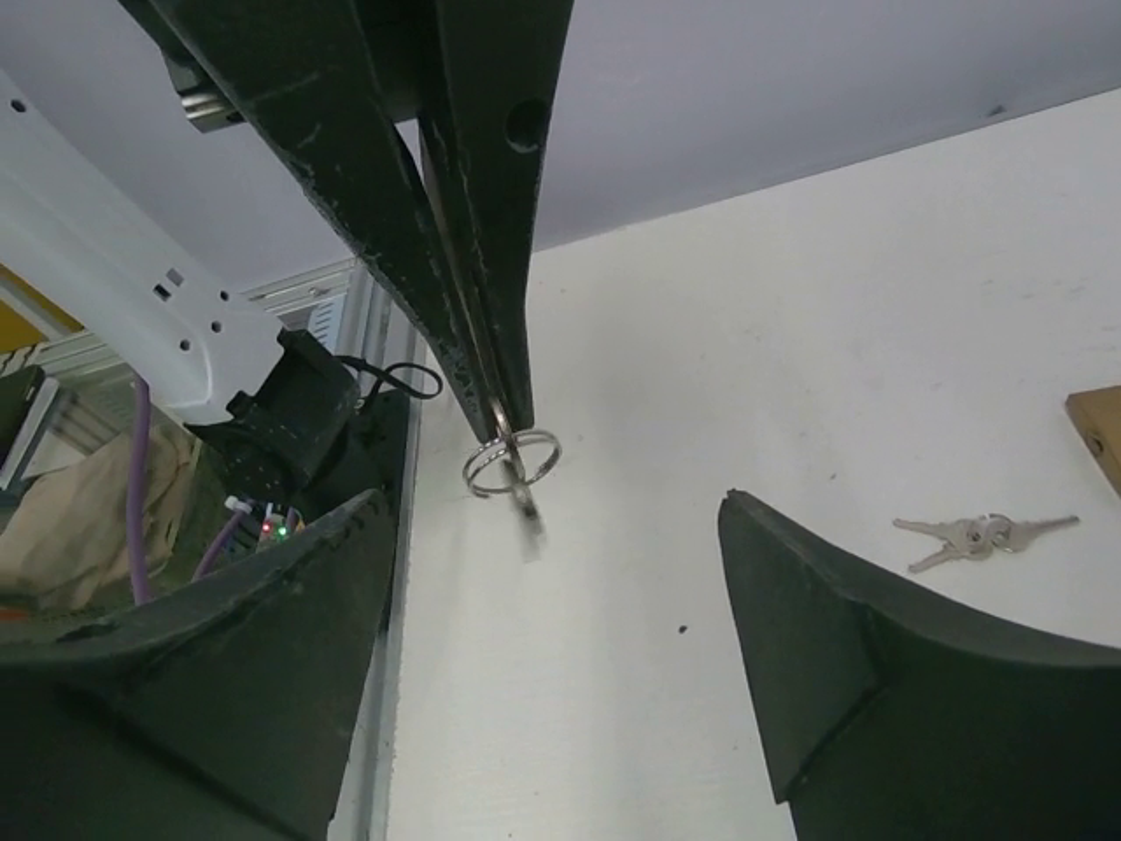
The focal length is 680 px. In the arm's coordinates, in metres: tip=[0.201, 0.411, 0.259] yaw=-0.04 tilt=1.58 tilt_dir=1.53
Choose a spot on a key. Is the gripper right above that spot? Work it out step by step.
Key: pixel (1009, 535)
Where the gripper would land: (700, 769)
Error right in the image ~ 0.173 m
Error up in the image ~ 0.100 m
Image right, in the arm's axes = (cos(yaw), sin(yaw)) = (cos(-0.04), sin(-0.04)) = (0.999, -0.040)
Image up, in the arm's axes = (-sin(yaw), cos(yaw)) = (0.040, 0.999)
Move = error right * image right + error up * image up = 0.173 * (0.999, -0.040) + 0.100 * (0.040, 0.999) = (0.177, 0.093) m
Goal = tip + move = (0.201, 0.411) + (0.177, 0.093) = (0.378, 0.504) m
Distance to move = sqrt(0.177**2 + 0.093**2) = 0.200 m
Lined up (within 0.02 m)? 0.200 >= 0.02, so no
